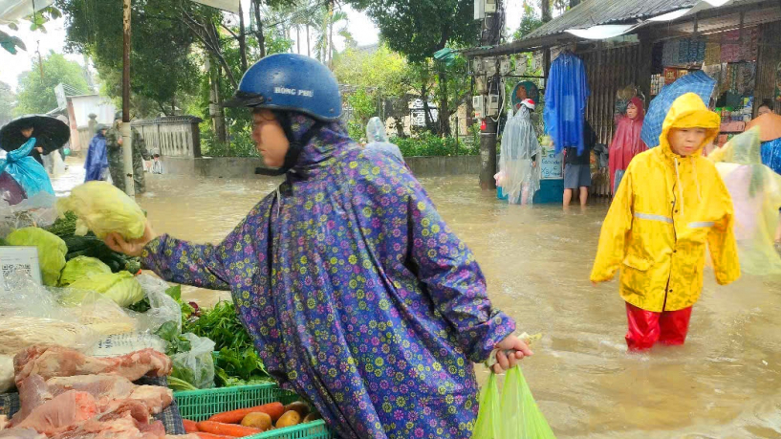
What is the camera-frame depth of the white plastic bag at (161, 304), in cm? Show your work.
Opposite edges: (143, 270), (158, 328)
Physical span across the view ≈ 29.3 cm
Apparent span = √((158 − 143)² + (328 − 270)²) = 60 px
Focal length ≈ 690 px
Depth = focal length × physical span / apparent span = 690 × 29.3 / 60 = 336.9 cm
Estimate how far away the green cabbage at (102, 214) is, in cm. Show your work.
Opposite edges: (57, 208), (143, 211)
Physical span across the view ≈ 31.7 cm
Apparent span = √((143 − 57)² + (211 − 208)²) = 86 px
Depth = focal length × physical span / apparent span = 690 × 31.7 / 86 = 254.3 cm
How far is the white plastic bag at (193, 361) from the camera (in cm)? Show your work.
Opposite edges: (193, 333), (193, 388)
Physical span across the view ≈ 24.5 cm
Apparent span = 388 − 333 = 55 px
Depth = focal length × physical span / apparent span = 690 × 24.5 / 55 = 307.4 cm
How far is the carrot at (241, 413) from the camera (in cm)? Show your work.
Opposite edges: (208, 420), (284, 405)
Physical span across the view ≈ 29.5 cm
Apparent span = √((284 − 208)² + (420 − 405)²) = 77 px
Depth = focal length × physical span / apparent span = 690 × 29.5 / 77 = 264.4 cm
